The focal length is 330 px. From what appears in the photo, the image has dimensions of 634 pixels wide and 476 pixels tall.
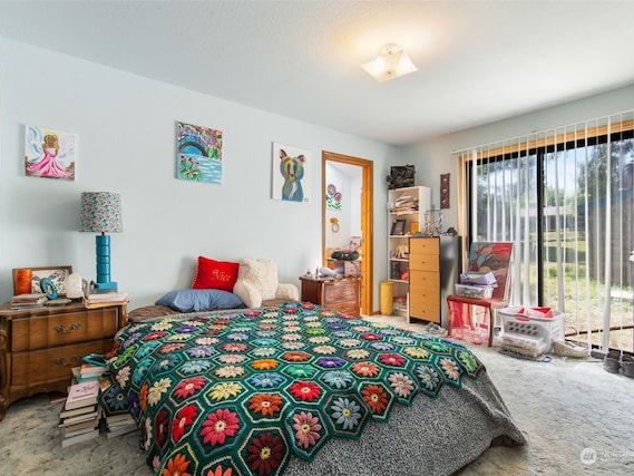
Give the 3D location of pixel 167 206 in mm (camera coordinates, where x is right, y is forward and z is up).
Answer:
(-1419, 3058, 296)

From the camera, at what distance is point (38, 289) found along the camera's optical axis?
2398 mm

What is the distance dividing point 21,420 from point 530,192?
194 inches

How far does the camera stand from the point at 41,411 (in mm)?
2009

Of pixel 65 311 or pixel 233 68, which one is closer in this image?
pixel 65 311

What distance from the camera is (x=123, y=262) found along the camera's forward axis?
2.80 metres

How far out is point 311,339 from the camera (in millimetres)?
1870

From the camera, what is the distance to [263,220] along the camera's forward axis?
12.3 ft

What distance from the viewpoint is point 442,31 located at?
2290mm

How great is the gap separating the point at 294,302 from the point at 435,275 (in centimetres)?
212

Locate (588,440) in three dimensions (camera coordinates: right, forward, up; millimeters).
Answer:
(1504, 1864, -1124)

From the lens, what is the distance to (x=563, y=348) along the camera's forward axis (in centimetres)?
326

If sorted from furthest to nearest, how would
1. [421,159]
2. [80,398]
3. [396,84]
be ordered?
1. [421,159]
2. [396,84]
3. [80,398]

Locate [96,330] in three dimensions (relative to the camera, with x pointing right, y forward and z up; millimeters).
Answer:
(-1555, 2252, -651)

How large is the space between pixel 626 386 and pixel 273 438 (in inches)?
119

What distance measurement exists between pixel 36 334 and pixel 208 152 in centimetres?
207

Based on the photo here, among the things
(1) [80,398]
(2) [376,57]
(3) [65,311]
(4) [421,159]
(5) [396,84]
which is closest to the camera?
(1) [80,398]

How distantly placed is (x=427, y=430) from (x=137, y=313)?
2.19 meters

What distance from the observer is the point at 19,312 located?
78.4 inches

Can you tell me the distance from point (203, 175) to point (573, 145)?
3.91 metres

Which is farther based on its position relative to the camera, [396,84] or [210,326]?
[396,84]

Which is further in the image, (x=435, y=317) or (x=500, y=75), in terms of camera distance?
(x=435, y=317)

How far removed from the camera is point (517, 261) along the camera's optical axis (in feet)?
12.8
